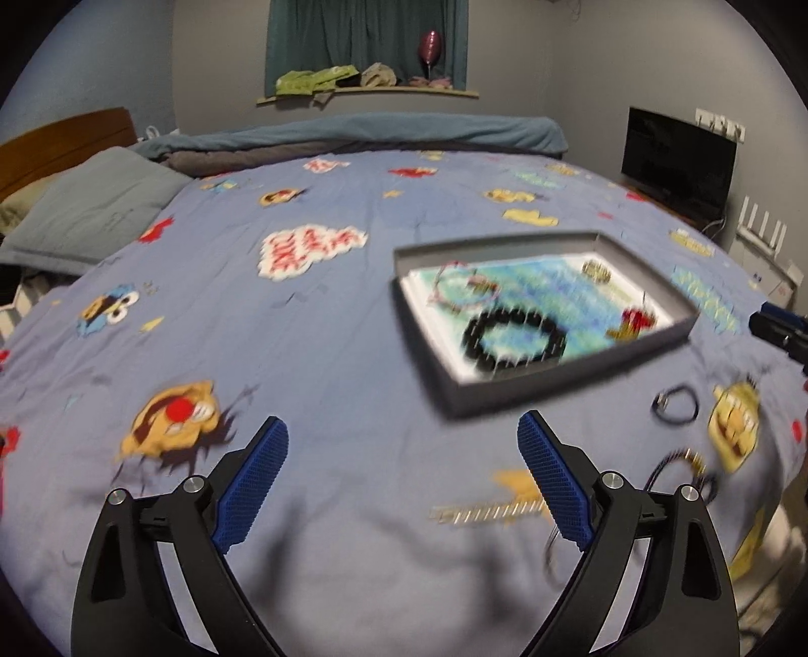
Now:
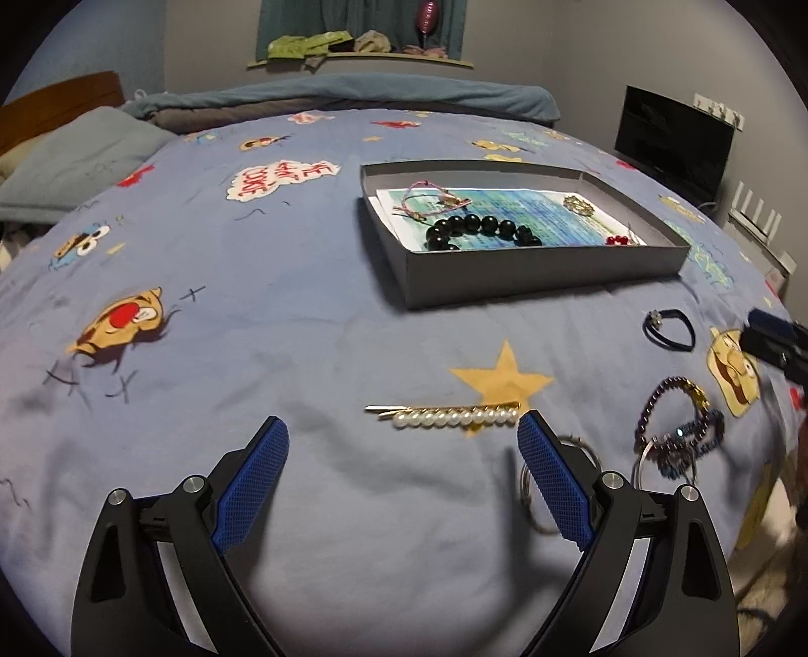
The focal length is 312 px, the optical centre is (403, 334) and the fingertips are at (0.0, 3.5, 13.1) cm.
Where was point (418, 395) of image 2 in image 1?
[467, 497]
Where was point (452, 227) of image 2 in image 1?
[484, 323]
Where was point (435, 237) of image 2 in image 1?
[471, 343]
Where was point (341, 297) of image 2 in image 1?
[393, 406]
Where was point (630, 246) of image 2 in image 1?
[643, 336]
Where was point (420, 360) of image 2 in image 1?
[467, 468]
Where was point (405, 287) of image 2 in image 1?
[452, 403]
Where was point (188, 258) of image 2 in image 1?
[234, 349]
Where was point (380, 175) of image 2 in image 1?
[411, 257]
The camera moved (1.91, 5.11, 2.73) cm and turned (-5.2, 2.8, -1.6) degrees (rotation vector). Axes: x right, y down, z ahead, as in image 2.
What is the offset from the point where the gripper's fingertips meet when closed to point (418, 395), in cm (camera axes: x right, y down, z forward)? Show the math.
Same point in image 1: (467, 497)
Lens distortion: too large to triangulate
Depth by eye: about 13.3 cm
Right of the camera = (x - centre x) * depth / focal length = (418 - 403) * 13.3 / 312 = 0.6 cm
Down from the camera = (y - centre y) * depth / focal length = (395 - 334) * 13.3 / 312 = 2.6 cm
From the fingertips = (right, down, depth) - fingertips = (0.6, 2.6, 13.3) - (0.0, 3.5, 13.1) = (0.6, -0.9, 0.2) cm
Between the fingers? yes
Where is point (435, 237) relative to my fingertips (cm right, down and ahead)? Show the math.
Same point in image 1: (471, 343)
Lens distortion: small
With the camera's turn undone = (471, 343) rotated by (5.2, -2.8, 1.6) degrees = (455, 316)
Shift in y = 316 - 237 = 79 px
Pixels from centre = 316 - 334 = -18 px
Depth = (focal length * move down - pixels from centre * move ahead) / shift = (312 * 5.11 - (-18) * 2.73) / 79 = (1594.32 - (-49.14)) / 79 = 1643.46 / 79 = 20.8 cm
Right of the camera: about 2.2 cm
Down from the camera: about -6.7 cm
From the fingertips = (right, down, depth) - fingertips = (2.2, -6.7, 20.8) - (0.0, 3.5, 13.1) = (2.2, -10.2, 7.7) cm
Between the fingers? no
